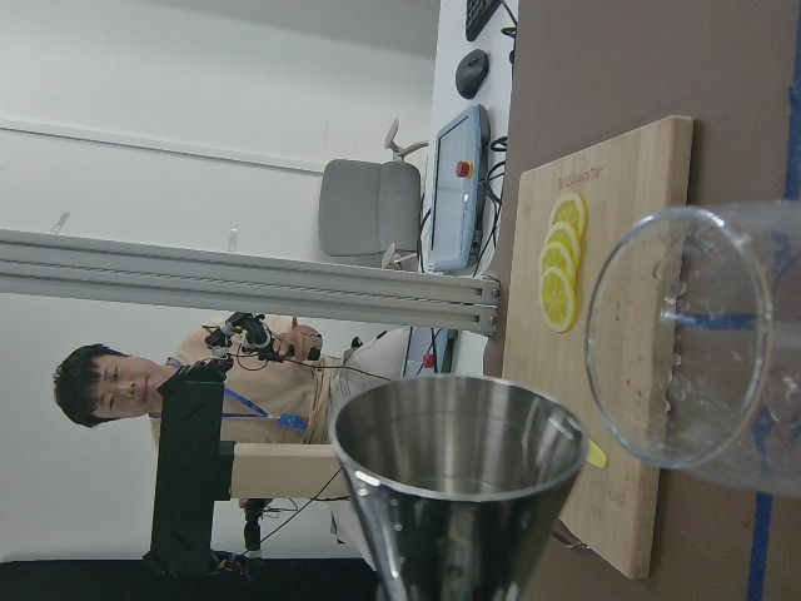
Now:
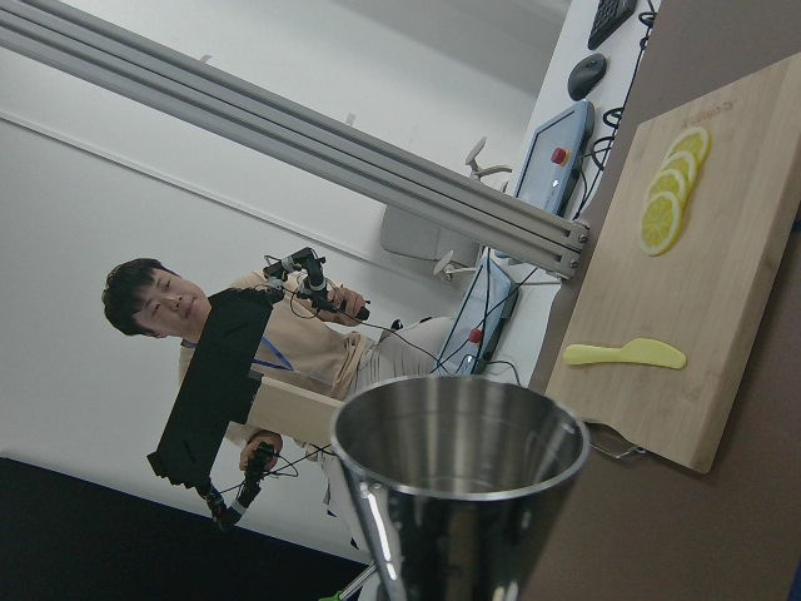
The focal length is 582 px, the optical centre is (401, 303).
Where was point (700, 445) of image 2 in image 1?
[634, 554]
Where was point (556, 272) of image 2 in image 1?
[478, 332]
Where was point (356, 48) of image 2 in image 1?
[244, 56]
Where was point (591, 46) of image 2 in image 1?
[469, 38]
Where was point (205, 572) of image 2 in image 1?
out of view
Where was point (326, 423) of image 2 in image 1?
[308, 475]
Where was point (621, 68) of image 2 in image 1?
[501, 65]
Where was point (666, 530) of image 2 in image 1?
out of view
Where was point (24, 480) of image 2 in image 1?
[37, 577]
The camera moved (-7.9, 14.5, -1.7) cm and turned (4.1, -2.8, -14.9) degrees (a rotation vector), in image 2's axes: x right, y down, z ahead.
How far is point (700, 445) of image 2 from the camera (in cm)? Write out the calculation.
In image 1: (634, 554)
Lens distortion: small
Corrected for the turn = (634, 554) rotated by (-4.1, 2.8, 14.9) degrees = (594, 669)
Shift in y = 669 - 445 = 224 px
Pixels from centre = 669 - 303 = 366 px
Depth = (focal length × move down - pixels from centre × move ahead) / shift = (582 × 14.5 - 366 × (-1.7)) / 224 = (8439 - (-622.2)) / 224 = 9061.2 / 224 = 40.5 cm
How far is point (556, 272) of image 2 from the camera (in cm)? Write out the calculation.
In image 1: (478, 332)
Lens distortion: small
Corrected for the turn = (478, 332) rotated by (-4.1, 2.8, 14.9) degrees = (492, 397)
Shift in y = 397 - 272 = 125 px
Pixels from centre = 397 - 303 = 94 px
Depth = (focal length × move down - pixels from centre × move ahead) / shift = (582 × 14.5 - 94 × (-1.7)) / 125 = (8439 - (-159.8)) / 125 = 8598.8 / 125 = 68.8 cm
